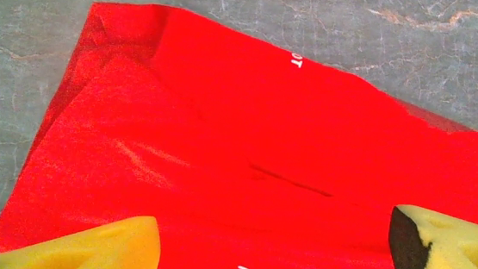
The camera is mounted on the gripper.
### The red cloth at (256,132) — how far ahead of the fingertips along the approach axis?
approx. 0.146 m

### what sideways move puts the gripper in line with the red cloth at (256,132)?
left: 0.013 m

